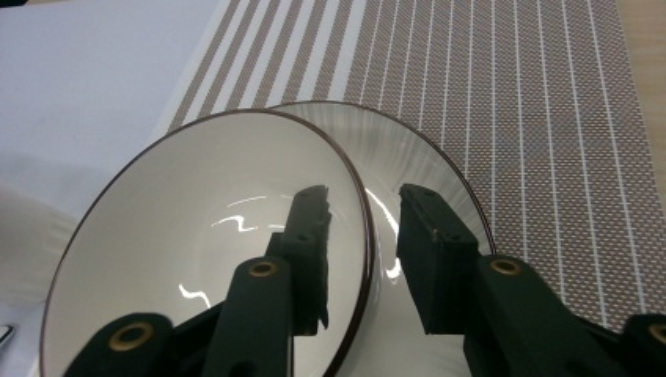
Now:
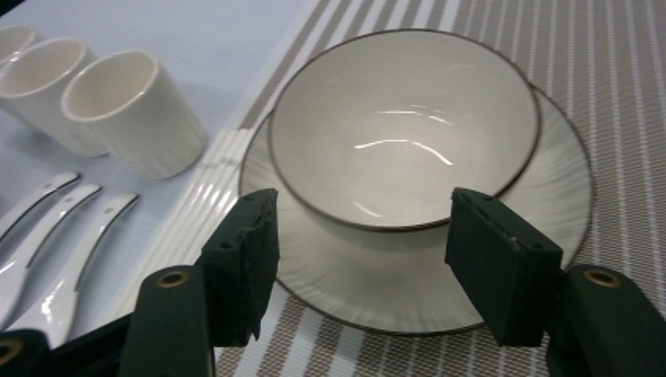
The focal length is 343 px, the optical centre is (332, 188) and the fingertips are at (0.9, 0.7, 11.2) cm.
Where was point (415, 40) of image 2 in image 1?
[261, 124]
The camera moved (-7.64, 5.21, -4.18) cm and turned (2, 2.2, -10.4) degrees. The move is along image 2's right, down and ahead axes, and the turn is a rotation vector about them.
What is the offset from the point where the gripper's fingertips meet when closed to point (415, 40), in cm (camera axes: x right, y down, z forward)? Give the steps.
Match in image 1: (261, 124)
Lens distortion: small
Corrected for the turn = (261, 124) rotated by (-2, -2.2, 10.4) degrees = (259, 123)
Parallax in x = 259 - 415 = -156 px
Pixels from centre = 259 - 332 = -73 px
Depth = (focal length * move right - pixels from centre * move ahead) / parallax = (343 * (-7.64) - (-73) * (-4.18)) / (-156) = (-2620.52 - 305.14) / (-156) = -2925.66 / (-156) = 18.8 cm
Right of the camera ≈ 4.6 cm
Down from the camera ≈ -8.2 cm
From the fingertips = (right, down, depth) - fingertips = (4.6, -8.2, 18.8) - (0.9, 0.7, 11.2) = (3.7, -8.9, 7.6) cm
Would closing now pinch that exact spot? no
